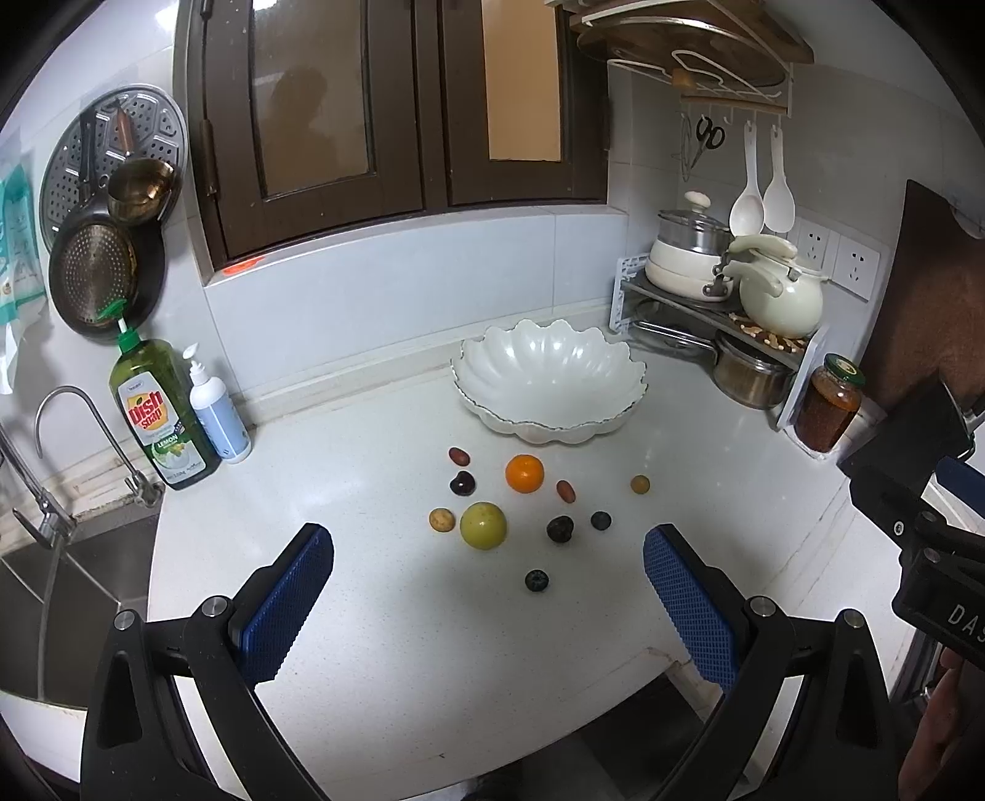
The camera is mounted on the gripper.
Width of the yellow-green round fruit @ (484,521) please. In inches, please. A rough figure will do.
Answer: roughly 2 in
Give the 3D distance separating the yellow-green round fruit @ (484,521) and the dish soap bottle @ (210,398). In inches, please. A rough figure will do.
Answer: The distance is about 16 in.
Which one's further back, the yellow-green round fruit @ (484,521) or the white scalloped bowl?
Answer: I think the white scalloped bowl.
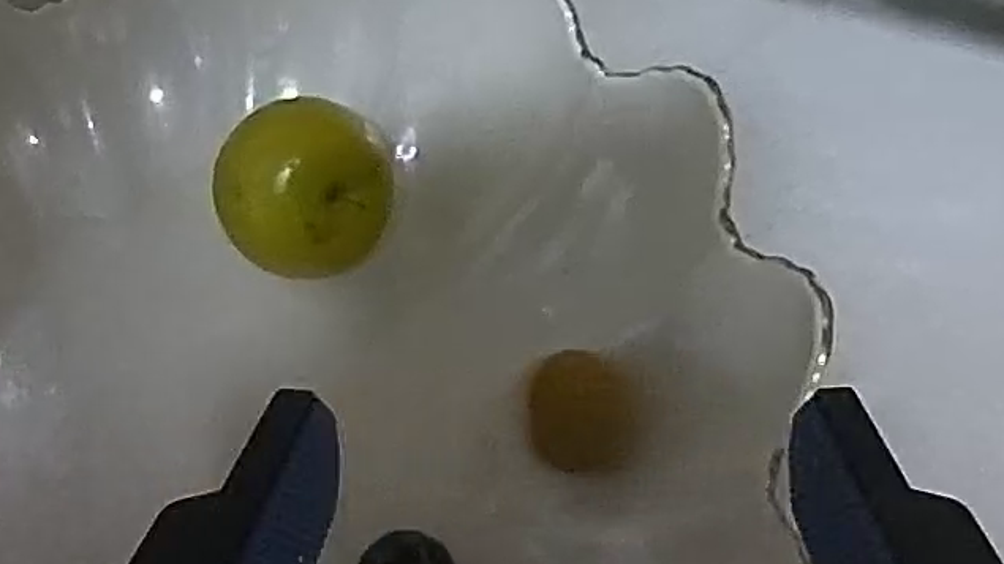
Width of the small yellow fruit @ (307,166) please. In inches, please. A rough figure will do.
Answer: roughly 2 in
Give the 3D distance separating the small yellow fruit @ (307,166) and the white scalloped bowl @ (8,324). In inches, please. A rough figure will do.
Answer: The distance is about 4 in.
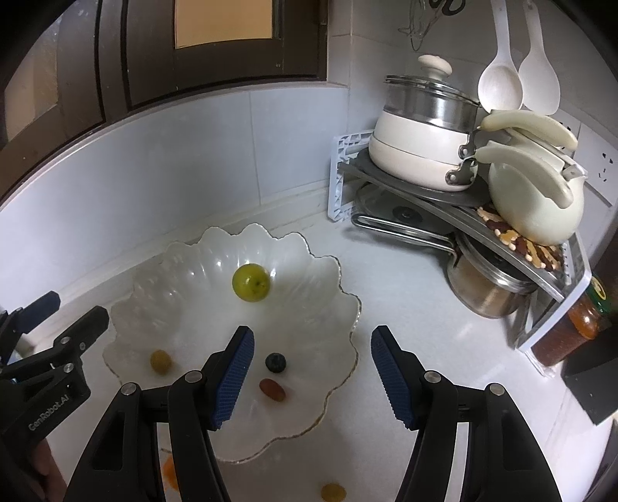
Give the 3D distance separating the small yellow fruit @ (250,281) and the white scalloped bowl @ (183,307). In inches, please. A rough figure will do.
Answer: The distance is about 4 in.
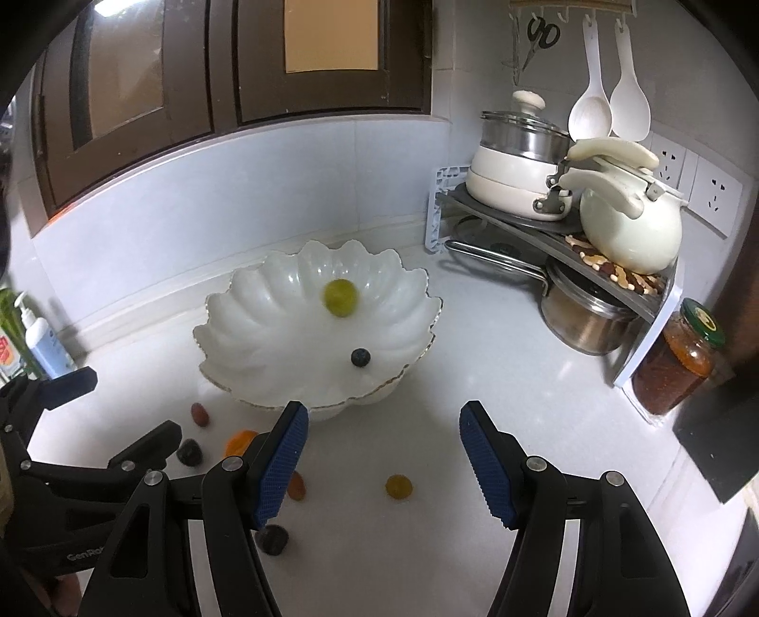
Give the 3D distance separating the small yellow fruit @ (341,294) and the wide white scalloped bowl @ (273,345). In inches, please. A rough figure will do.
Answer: The distance is about 4 in.
